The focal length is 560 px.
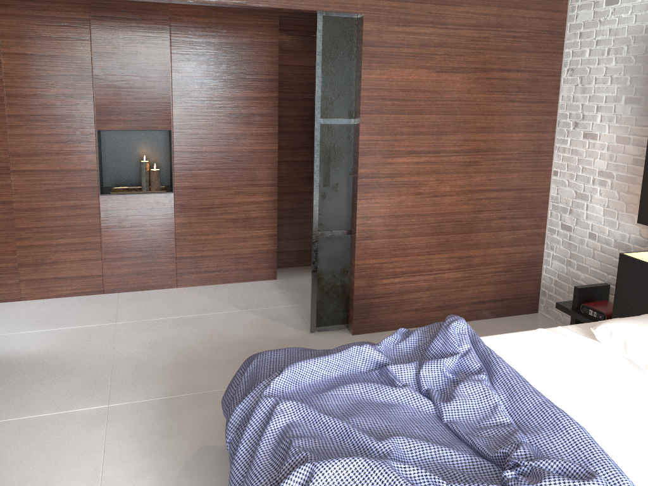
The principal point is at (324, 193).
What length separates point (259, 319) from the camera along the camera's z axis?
4017mm

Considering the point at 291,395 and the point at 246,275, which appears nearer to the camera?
the point at 291,395

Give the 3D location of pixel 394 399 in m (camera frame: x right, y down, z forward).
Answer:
(0.26, 0.76, 2.06)

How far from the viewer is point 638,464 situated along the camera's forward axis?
1.86m

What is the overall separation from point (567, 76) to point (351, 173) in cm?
167

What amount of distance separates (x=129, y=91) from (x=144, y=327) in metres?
1.75

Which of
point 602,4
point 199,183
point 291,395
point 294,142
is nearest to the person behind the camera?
point 291,395

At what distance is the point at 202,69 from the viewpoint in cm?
436

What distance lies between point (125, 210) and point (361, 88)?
2.14 metres

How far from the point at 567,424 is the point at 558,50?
286 centimetres

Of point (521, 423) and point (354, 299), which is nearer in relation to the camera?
point (521, 423)

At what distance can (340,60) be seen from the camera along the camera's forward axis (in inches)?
139

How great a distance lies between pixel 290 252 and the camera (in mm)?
5184

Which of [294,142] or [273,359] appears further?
[294,142]

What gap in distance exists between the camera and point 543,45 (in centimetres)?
385

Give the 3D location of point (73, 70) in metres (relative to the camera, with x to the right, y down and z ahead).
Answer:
(-1.83, -0.90, 4.08)

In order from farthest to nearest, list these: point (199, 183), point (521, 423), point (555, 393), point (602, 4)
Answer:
point (199, 183) → point (602, 4) → point (555, 393) → point (521, 423)

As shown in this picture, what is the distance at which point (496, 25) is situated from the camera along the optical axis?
3710 millimetres

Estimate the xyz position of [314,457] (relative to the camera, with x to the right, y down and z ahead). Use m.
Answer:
(-0.03, 0.76, 1.62)

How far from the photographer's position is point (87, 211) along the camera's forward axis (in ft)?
14.1

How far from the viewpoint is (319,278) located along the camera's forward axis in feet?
12.3

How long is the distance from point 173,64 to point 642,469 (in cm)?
380

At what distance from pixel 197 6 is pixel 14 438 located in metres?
3.10
